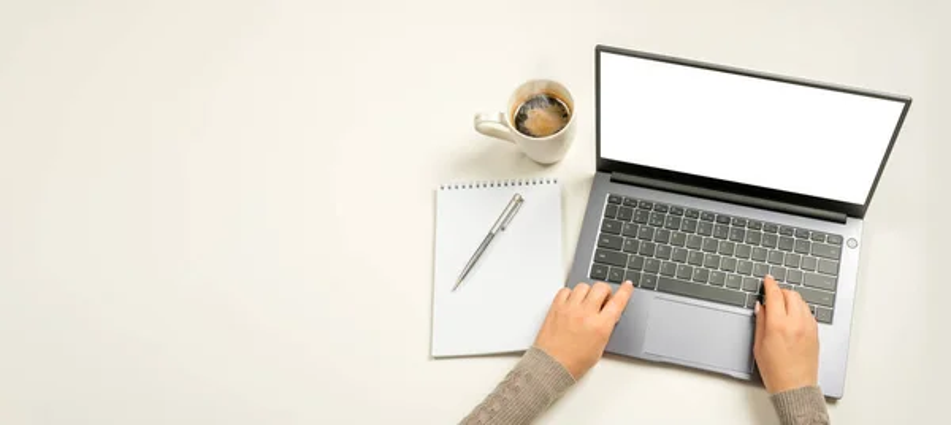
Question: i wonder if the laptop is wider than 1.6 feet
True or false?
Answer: false

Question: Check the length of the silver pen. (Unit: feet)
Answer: 0.4

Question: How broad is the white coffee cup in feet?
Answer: 0.4

